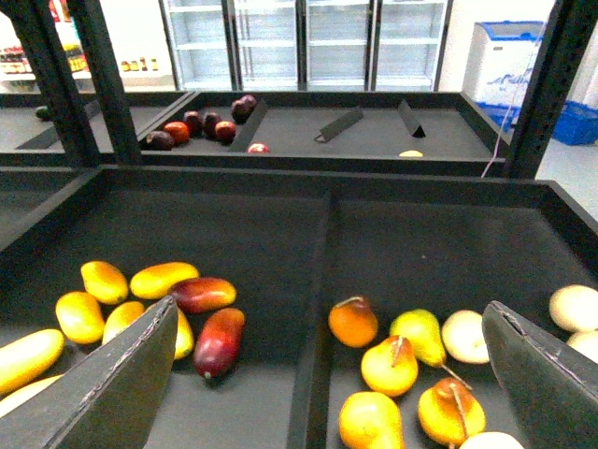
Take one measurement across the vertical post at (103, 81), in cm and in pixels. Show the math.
Real size ≈ 6.5 cm
Edges: (95, 84), (119, 76)
Size in pixels = √((119 - 95)² + (84 - 76)²) = 25 px
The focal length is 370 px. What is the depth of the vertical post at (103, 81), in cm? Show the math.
Distance = focal length × real size / size in pixels = 370 × 6.5 / 25 = 96.2 cm
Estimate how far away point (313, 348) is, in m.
0.514
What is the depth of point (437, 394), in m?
0.452
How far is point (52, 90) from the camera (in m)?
0.924
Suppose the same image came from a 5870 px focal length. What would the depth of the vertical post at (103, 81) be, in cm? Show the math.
Distance = focal length × real size / size in pixels = 5870 × 6.5 / 25 = 1526.2 cm
